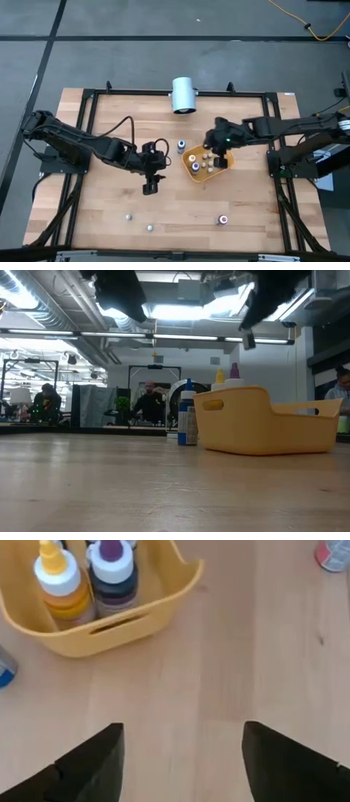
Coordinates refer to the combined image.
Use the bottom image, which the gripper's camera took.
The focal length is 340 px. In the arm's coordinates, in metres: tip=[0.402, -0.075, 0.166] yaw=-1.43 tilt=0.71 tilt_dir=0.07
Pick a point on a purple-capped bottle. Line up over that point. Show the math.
Purple-capped bottle: at (113, 569)
Spot straight below the gripper: (154, 781)
Offset right in the picture ≈ -0.033 m
Offset up in the picture ≈ 0.123 m
Picture right, in the arm's axes = (cos(yaw), sin(yaw)) = (cos(-1.43), sin(-1.43)) = (0.140, -0.990)
Picture up, in the arm's axes = (-sin(yaw), cos(yaw)) = (0.990, 0.140)
Move = offset right · picture right + offset up · picture up = -0.033 · (0.140, -0.990) + 0.123 · (0.990, 0.140) = (0.117, 0.050) m
Target = tip + move = (0.402, -0.075) + (0.117, 0.050) = (0.519, -0.025) m
Length of the move = √(0.117² + 0.050²) = 0.127 m
Already lined up (within 0.02 m)? 0.127 ≥ 0.02, so no
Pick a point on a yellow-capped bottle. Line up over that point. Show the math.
Yellow-capped bottle: at (58, 580)
Spot straight below the gripper: (154, 781)
Offset right in the picture ≈ -0.067 m
Offset up in the picture ≈ 0.112 m
Picture right, in the arm's axes = (cos(yaw), sin(yaw)) = (cos(-1.43), sin(-1.43)) = (0.140, -0.990)
Picture up, in the arm's axes = (-sin(yaw), cos(yaw)) = (0.990, 0.140)
Move = offset right · picture right + offset up · picture up = -0.067 · (0.140, -0.990) + 0.112 · (0.990, 0.140) = (0.102, 0.082) m
Target = tip + move = (0.402, -0.075) + (0.102, 0.082) = (0.504, 0.007) m
Length of the move = √(0.102² + 0.082²) = 0.131 m
Already lined up (within 0.02 m)? 0.131 ≥ 0.02, so no
